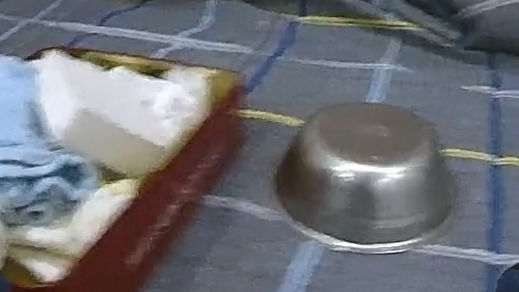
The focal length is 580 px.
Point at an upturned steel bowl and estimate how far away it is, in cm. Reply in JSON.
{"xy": [366, 181], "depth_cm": 32.2}
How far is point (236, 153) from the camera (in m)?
0.409
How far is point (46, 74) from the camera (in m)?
0.333
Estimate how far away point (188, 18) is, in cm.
63.7
